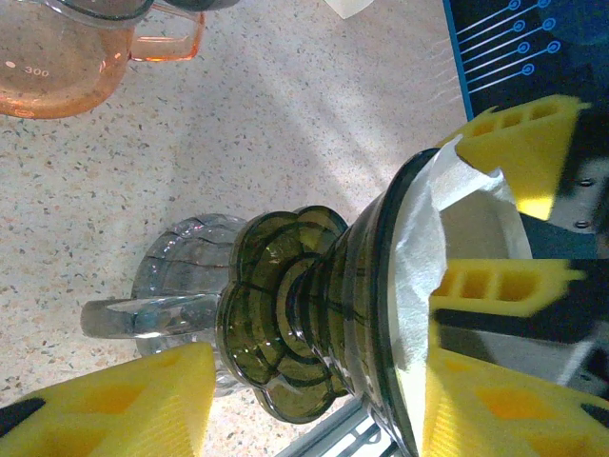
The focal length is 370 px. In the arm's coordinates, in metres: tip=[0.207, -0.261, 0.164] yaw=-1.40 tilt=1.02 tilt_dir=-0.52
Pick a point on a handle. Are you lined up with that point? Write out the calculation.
Handle: pixel (157, 316)
Where the gripper would land if it went straight down: (106, 338)
Error right in the image ≈ -0.004 m
Error up in the image ≈ 0.012 m
Image right, in the arm's axes = (cos(yaw), sin(yaw)) = (cos(-1.40), sin(-1.40)) = (0.170, -0.985)
Image up, in the arm's axes = (-sin(yaw), cos(yaw)) = (0.985, 0.170)
Move = error right × image right + error up × image up = -0.004 × (0.170, -0.985) + 0.012 × (0.985, 0.170) = (0.011, 0.006) m
Target = tip + move = (0.207, -0.261) + (0.011, 0.006) = (0.218, -0.255) m
Length of the move = √(0.011² + 0.006²) = 0.013 m
Lined up (within 0.02 m)? 0.013 < 0.02, so yes
